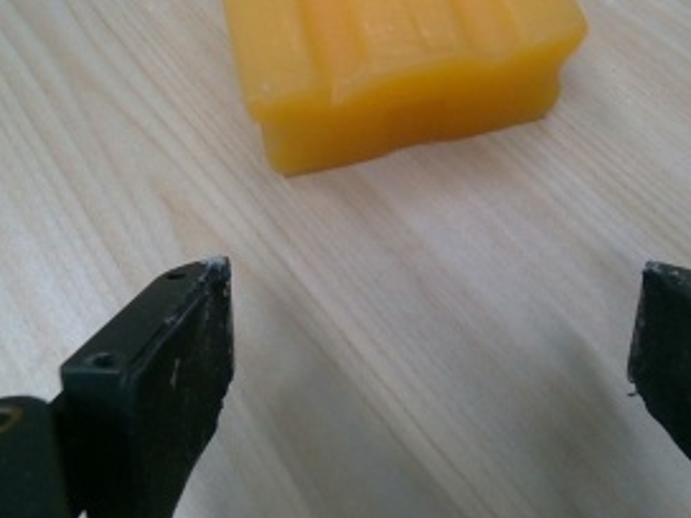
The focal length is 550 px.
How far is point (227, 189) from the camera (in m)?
0.134
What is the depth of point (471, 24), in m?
0.113
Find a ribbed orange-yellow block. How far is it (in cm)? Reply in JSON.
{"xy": [407, 41], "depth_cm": 11.1}
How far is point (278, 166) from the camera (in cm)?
12.9
